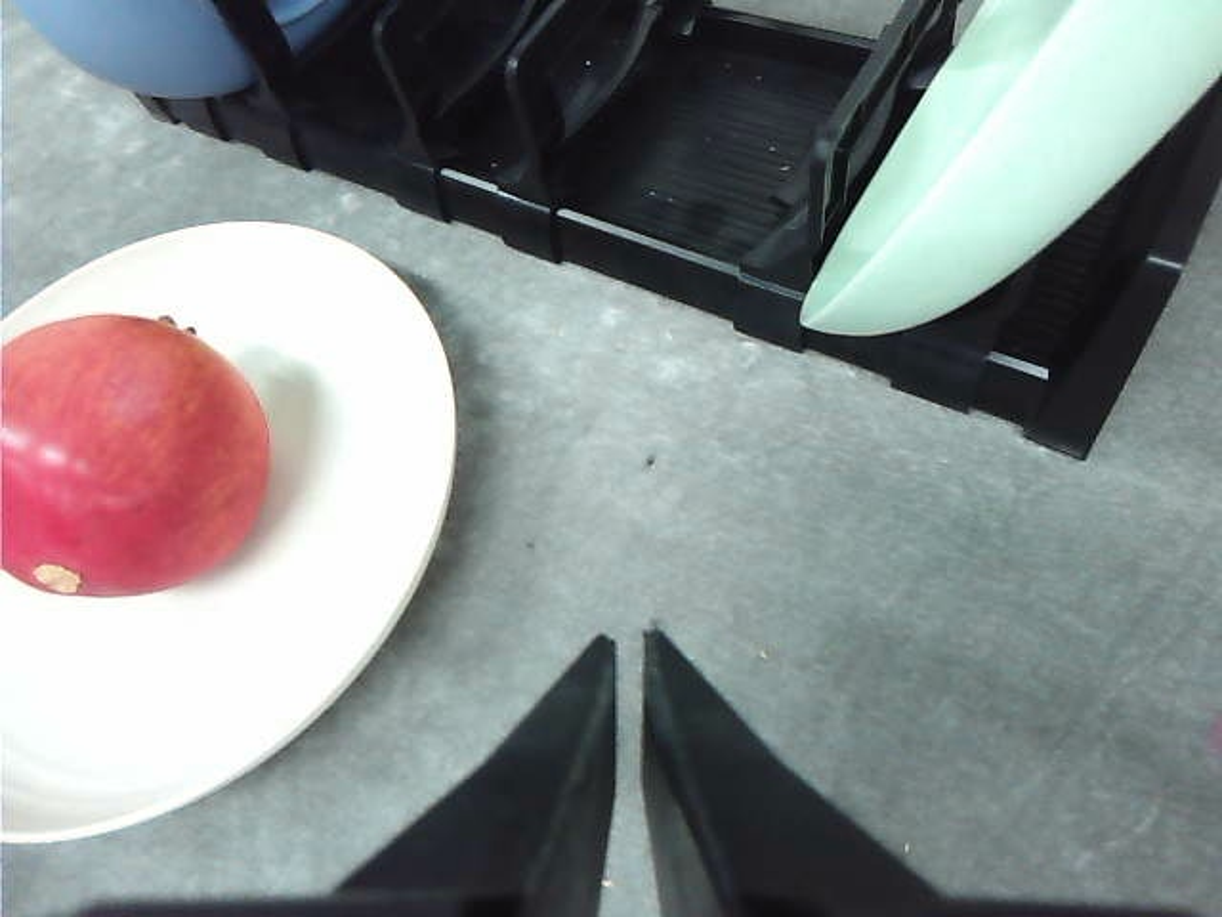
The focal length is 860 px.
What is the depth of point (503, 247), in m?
0.307
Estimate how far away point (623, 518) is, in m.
0.250
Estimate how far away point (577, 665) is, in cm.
11.4
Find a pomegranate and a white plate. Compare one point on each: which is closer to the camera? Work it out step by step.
Pomegranate: pixel (126, 457), depth ≈ 21.5 cm
White plate: pixel (346, 480), depth ≈ 27.3 cm
Compare the depths: 21.5 < 27.3
Closer to the camera: pomegranate
